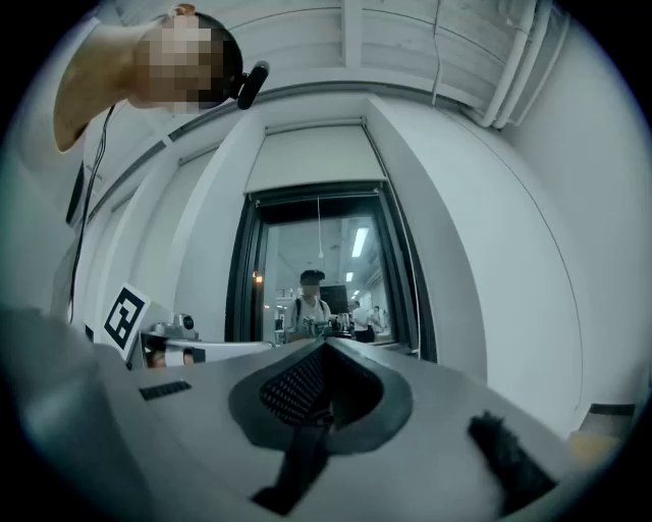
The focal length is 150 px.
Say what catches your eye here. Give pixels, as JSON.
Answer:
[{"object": "dark-framed window", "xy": [321, 264]}]

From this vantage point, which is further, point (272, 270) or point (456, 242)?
point (272, 270)

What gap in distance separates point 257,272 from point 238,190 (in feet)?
1.36

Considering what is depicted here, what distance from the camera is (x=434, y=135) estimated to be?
20.74 inches

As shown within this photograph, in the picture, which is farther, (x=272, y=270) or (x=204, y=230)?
(x=272, y=270)

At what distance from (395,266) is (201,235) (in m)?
0.72

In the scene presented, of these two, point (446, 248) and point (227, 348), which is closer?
point (227, 348)

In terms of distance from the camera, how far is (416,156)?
44.9 centimetres

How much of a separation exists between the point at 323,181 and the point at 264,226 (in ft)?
1.33

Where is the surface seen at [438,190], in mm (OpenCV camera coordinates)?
(340, -215, 381)

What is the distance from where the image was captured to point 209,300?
1.390 feet

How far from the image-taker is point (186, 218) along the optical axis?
387 mm

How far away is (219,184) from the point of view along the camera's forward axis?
497 millimetres

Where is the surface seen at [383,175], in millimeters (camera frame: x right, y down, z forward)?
(286, -426, 686)

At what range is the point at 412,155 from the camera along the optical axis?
47.4 cm

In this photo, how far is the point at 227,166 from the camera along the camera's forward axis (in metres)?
0.54

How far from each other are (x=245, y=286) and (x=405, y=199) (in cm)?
78.6

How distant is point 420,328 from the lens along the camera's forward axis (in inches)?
19.20
